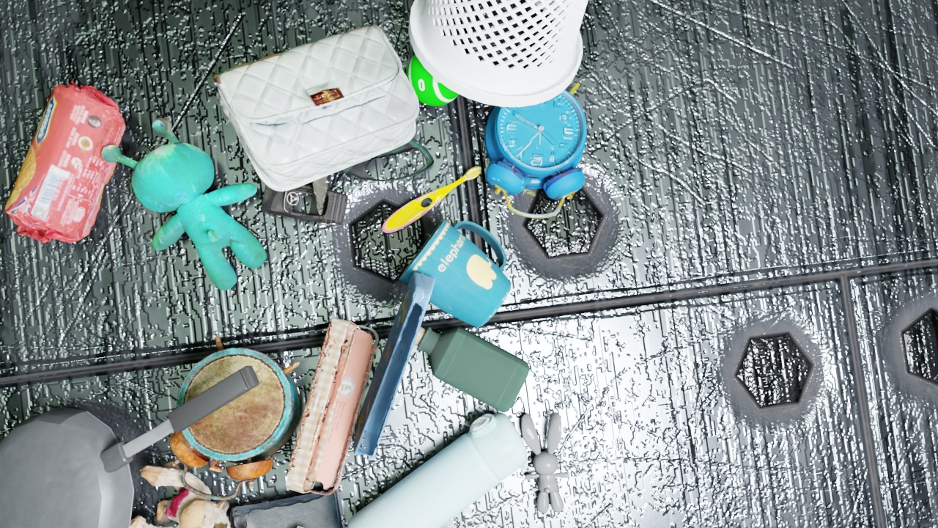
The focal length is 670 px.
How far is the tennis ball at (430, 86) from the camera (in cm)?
75.3
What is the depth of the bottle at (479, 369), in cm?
74.1
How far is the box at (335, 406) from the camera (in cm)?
72.3
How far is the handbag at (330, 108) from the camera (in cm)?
71.7
